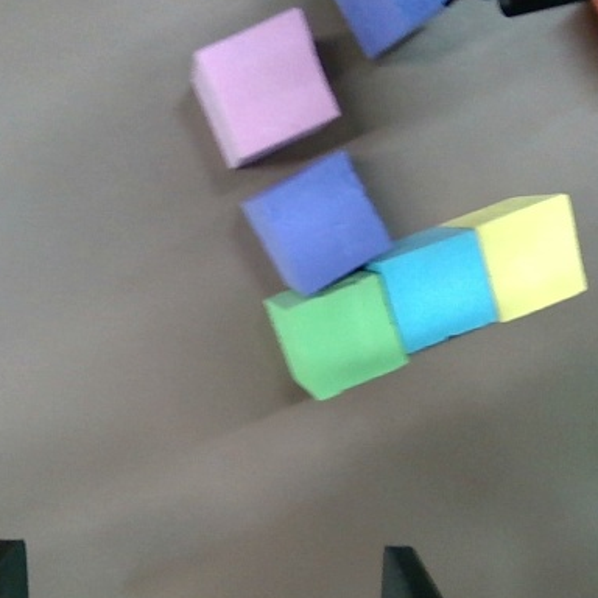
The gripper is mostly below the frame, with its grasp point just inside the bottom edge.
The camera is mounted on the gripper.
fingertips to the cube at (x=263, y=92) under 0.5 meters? Yes.
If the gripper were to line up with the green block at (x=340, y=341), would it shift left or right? Right.
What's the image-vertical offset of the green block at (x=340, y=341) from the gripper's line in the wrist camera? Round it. 0.05 meters up.
